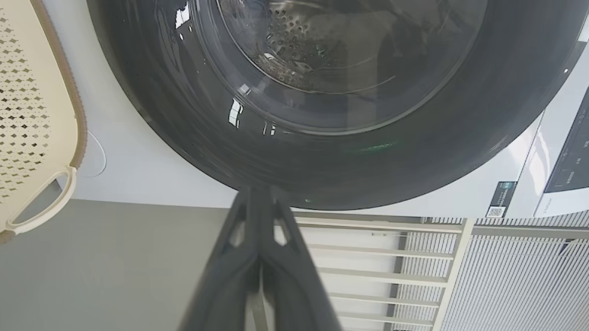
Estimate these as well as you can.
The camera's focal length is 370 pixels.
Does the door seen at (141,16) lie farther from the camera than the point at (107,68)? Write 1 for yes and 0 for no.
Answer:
0
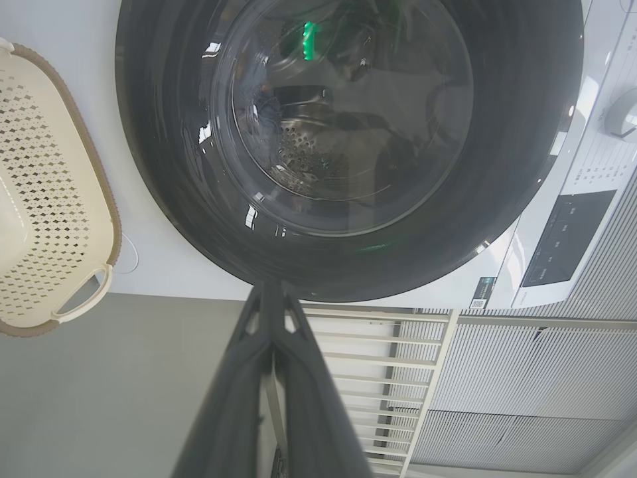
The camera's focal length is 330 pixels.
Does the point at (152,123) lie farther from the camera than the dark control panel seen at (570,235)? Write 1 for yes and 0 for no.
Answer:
0
